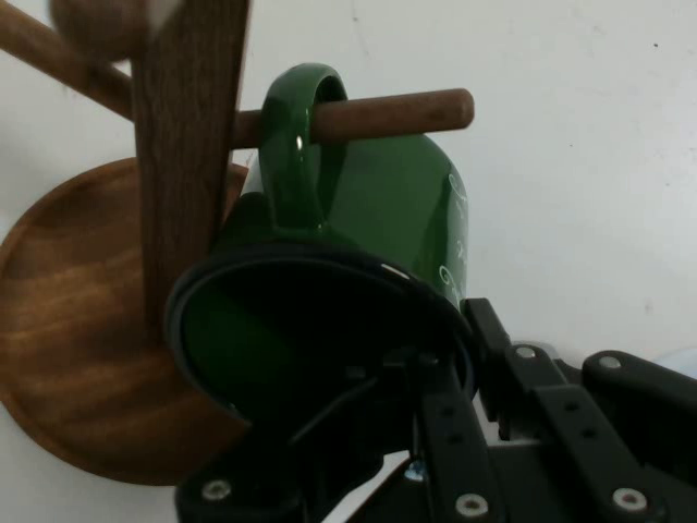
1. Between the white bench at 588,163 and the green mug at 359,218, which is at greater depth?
My answer is the white bench.
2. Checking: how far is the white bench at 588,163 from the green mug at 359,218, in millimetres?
They're about 282 mm apart.
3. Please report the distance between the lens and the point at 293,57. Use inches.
Somewhere near 14.7 in.
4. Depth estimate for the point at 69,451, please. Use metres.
0.232 m, roughly.
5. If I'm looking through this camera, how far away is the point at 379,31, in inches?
Approximately 15.8 in.
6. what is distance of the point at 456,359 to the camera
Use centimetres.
Roughly 16.8 cm.
